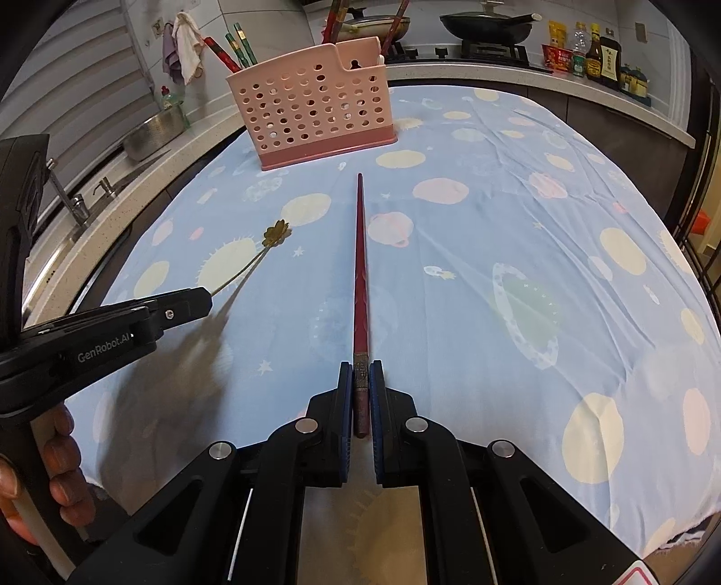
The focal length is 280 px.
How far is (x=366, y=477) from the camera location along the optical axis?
10.7cm

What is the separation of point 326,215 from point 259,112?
0.610 ft

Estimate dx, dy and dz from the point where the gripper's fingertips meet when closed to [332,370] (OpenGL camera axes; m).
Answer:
(-0.017, 0.001, -0.014)

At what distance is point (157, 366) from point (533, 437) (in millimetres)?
244

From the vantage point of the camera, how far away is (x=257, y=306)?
182 mm

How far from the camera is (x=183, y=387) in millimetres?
152

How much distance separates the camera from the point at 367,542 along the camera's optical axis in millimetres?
87

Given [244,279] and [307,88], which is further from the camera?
[307,88]

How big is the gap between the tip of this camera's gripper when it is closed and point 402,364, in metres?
0.022

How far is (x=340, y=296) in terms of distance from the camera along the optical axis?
17.3 centimetres

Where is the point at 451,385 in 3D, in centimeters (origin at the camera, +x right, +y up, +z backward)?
(4.3, -4.0, -12.6)

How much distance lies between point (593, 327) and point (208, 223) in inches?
14.18

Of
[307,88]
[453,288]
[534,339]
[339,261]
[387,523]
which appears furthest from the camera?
[307,88]

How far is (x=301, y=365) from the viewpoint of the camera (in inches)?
5.85

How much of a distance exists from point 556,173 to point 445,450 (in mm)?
301

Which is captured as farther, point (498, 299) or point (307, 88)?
point (307, 88)

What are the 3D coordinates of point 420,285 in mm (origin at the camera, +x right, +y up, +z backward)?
(35, 10, -166)

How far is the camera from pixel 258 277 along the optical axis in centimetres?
19.9

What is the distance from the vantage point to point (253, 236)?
9.28 inches

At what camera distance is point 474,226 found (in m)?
0.189

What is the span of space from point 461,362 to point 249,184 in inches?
12.47

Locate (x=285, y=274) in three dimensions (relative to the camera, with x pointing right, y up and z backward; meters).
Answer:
(-0.055, 0.020, -0.195)

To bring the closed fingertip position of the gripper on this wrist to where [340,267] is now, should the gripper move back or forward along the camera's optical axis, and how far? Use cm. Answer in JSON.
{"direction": "forward", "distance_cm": 5.9}

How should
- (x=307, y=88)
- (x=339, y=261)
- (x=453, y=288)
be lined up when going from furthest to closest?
1. (x=307, y=88)
2. (x=339, y=261)
3. (x=453, y=288)

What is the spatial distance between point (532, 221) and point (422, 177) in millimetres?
111

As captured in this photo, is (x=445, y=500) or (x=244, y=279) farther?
(x=244, y=279)

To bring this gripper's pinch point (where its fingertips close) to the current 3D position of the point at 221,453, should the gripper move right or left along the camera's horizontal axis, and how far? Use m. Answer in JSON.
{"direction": "left", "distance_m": 0.039}
